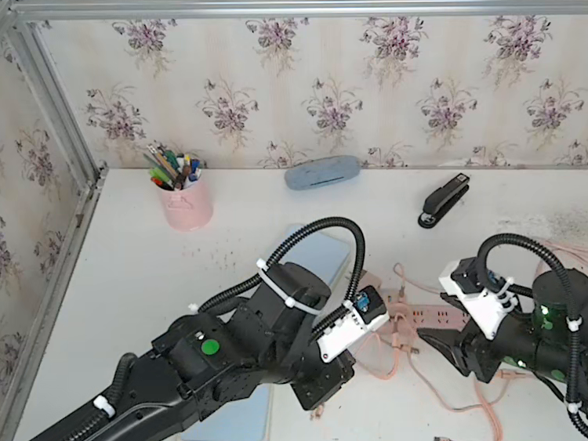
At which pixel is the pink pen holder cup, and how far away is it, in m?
(190, 208), 1.055 m
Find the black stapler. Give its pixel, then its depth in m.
(438, 203), 1.104 m
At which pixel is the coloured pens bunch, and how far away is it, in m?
(173, 172), 1.075 m
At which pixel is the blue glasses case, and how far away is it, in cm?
(322, 171), 118.1 cm
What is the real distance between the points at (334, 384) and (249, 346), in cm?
12.6
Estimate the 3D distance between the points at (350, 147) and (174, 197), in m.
0.39
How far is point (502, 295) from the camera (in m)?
0.61
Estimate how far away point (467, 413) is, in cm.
88.7
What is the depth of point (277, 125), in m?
1.18
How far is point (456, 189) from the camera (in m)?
1.15
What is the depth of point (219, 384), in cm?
49.2
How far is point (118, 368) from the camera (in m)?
0.47
